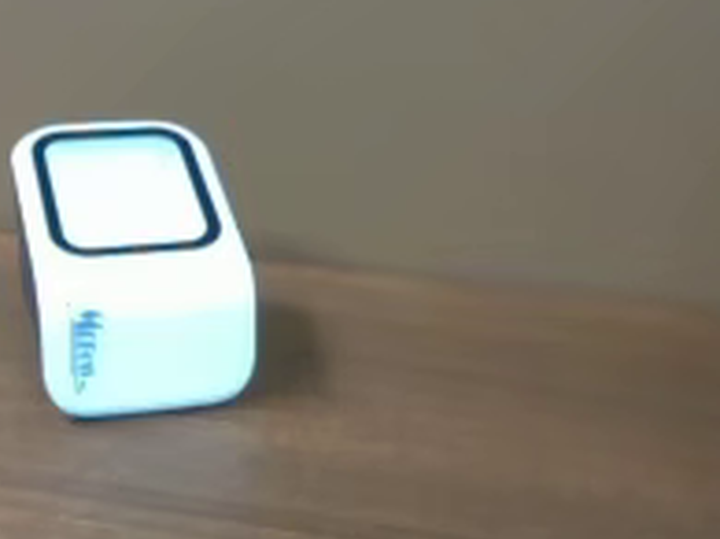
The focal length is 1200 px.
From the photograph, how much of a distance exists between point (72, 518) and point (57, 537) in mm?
13

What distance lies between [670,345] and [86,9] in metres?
0.331

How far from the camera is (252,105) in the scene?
0.612 metres

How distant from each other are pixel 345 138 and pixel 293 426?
18.0 centimetres

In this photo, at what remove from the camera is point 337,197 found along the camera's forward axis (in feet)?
2.070

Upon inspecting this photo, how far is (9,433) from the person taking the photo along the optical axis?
46.8 centimetres

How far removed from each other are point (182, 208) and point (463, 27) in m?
0.171

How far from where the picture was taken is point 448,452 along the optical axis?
19.19 inches

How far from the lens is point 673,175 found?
2.007ft

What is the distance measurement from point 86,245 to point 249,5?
0.171 meters

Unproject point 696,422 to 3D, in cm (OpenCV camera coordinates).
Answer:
(14.1, 6.6, 52.7)

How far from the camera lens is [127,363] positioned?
1.570ft

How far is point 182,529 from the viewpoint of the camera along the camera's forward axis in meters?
0.423

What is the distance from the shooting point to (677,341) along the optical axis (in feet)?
1.957

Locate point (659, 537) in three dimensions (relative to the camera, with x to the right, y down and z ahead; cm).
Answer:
(10.7, 9.8, 44.8)

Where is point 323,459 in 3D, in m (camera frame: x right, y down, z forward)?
(-0.016, 0.075, 0.473)

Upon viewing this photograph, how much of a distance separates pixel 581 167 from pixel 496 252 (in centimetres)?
6.1

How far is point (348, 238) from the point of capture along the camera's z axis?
2.099 feet
